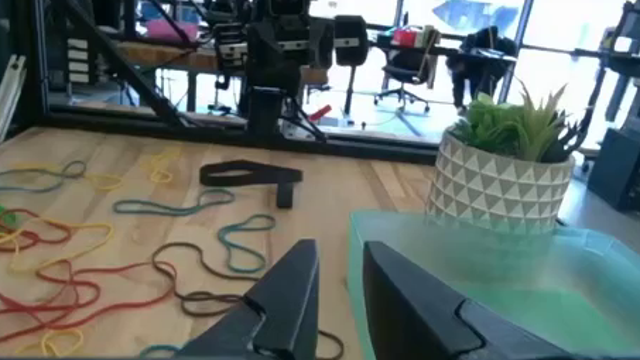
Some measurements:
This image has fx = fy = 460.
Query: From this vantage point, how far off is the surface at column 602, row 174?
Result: 338.1 centimeters.
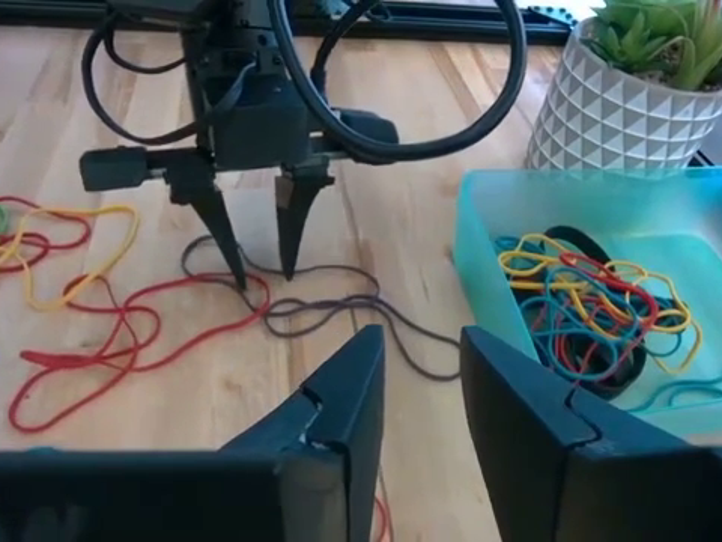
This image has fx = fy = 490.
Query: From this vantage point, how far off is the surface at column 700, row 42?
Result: 31.5 centimeters.
